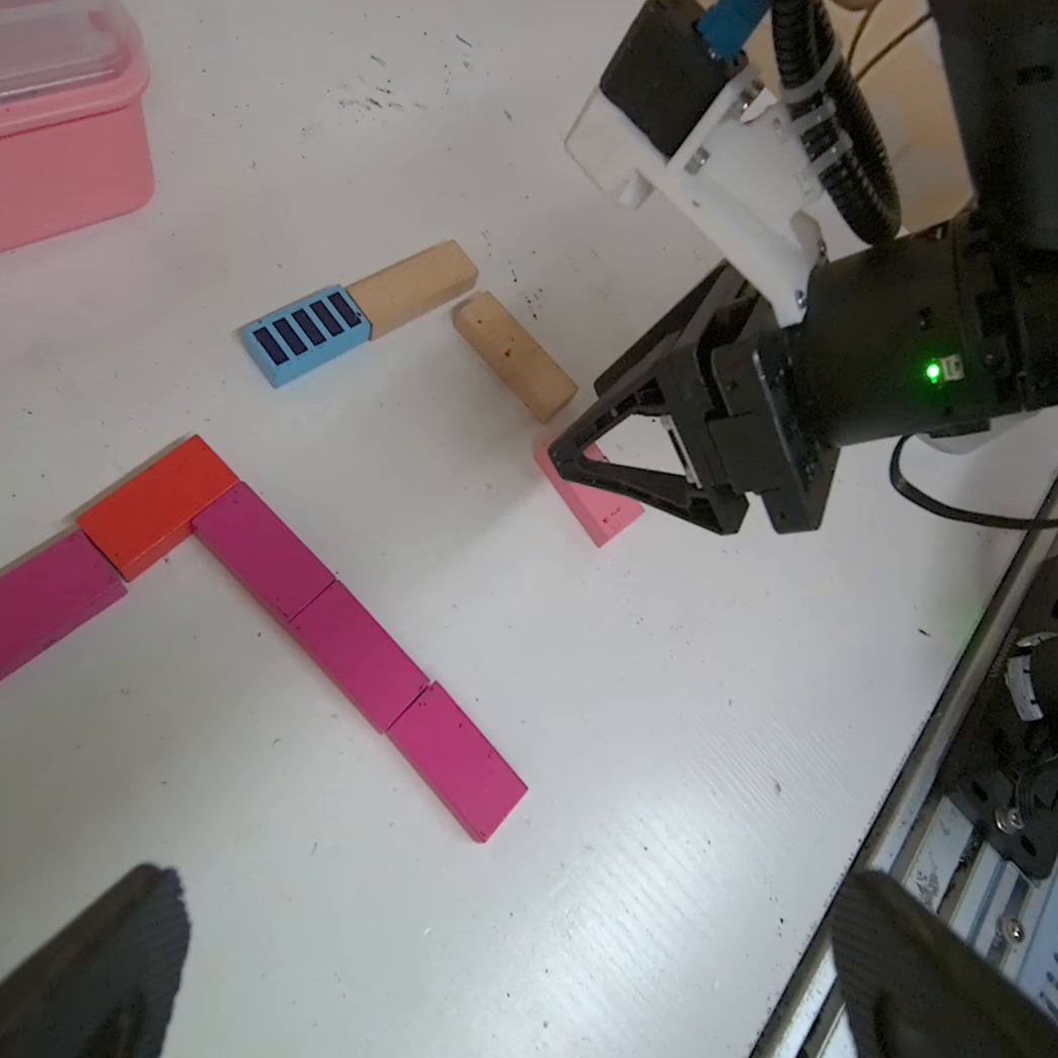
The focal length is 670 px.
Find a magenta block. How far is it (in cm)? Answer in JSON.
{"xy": [16, 616], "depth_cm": 25.8}
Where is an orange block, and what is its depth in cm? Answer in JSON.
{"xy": [137, 524], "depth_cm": 28.0}
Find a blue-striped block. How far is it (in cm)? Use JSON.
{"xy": [318, 327], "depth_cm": 34.1}
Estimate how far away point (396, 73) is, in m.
0.440
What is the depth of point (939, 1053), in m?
0.074
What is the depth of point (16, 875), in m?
0.239
